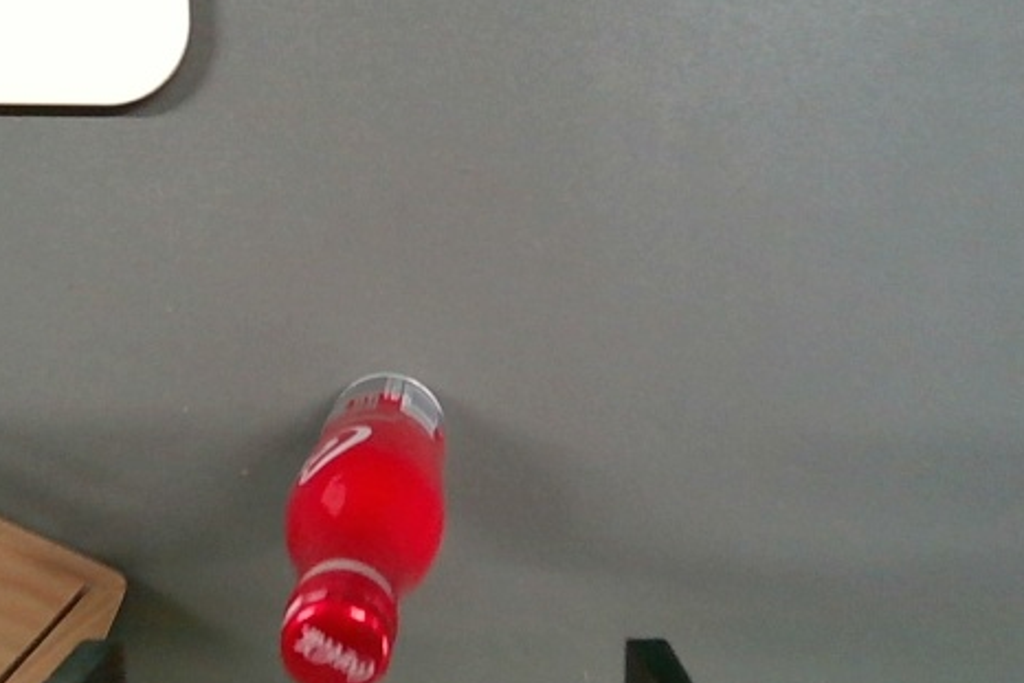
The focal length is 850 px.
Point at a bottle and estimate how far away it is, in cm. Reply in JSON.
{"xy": [368, 495], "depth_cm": 25.6}
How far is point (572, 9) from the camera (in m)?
0.340
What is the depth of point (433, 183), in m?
0.355
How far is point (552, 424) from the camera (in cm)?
37.8
